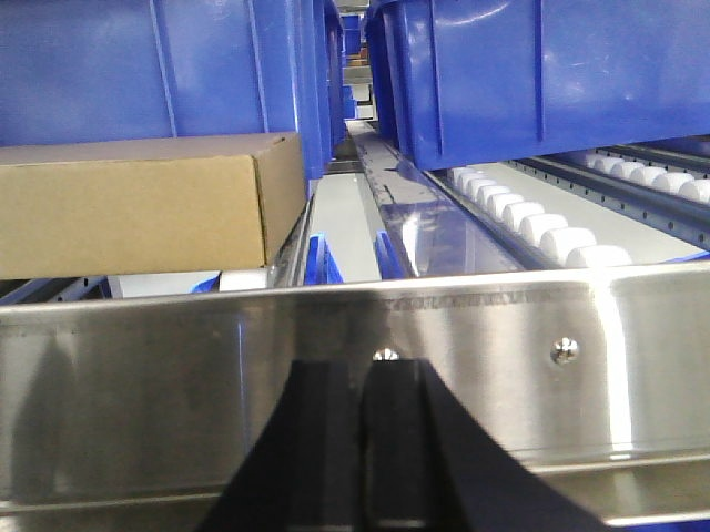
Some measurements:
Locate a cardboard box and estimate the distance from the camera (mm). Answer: 144,204, 257 mm
